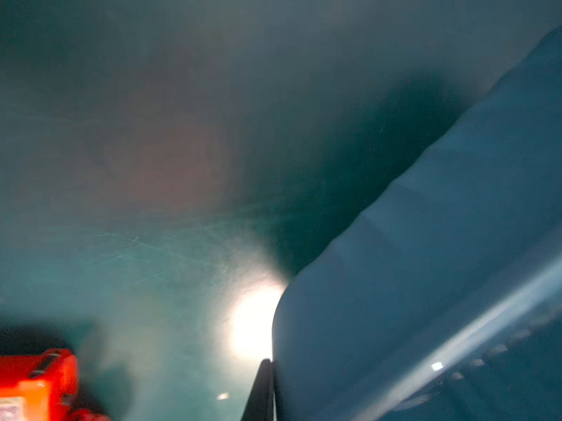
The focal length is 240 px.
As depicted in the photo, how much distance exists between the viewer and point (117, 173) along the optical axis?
5.01 inches

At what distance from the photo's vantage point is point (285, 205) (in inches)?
5.56

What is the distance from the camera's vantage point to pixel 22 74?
11.4 cm

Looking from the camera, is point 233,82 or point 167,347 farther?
point 167,347

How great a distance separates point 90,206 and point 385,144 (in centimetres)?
16.9

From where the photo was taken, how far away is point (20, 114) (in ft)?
0.383

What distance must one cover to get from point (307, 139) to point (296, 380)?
0.354ft

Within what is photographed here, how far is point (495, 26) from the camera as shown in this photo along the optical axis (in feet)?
0.437

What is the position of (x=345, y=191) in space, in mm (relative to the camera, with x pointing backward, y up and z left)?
(-143, 10, -39)

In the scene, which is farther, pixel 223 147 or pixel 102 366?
pixel 102 366

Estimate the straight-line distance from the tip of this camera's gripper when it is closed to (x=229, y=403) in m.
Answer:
0.117

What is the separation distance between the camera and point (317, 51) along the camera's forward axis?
4.95 inches

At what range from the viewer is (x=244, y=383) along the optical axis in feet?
0.545

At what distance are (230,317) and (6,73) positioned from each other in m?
0.162

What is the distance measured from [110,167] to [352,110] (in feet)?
0.440

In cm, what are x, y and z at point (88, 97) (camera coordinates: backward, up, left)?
(-11.9, 5.2, 9.4)

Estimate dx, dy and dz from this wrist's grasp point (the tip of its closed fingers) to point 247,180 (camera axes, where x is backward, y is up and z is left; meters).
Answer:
(-0.043, 0.071, 0.020)

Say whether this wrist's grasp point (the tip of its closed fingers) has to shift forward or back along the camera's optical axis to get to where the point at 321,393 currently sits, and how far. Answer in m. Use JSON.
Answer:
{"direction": "back", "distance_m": 0.022}

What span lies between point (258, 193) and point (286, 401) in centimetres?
9.4

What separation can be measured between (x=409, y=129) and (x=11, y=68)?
20.2cm

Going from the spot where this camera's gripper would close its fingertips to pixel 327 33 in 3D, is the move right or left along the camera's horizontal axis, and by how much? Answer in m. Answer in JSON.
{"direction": "right", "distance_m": 0.023}

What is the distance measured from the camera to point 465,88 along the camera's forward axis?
13.9 centimetres

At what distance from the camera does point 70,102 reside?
11.8 centimetres

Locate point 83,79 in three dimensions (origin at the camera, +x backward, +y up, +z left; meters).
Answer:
(-0.117, 0.059, 0.095)
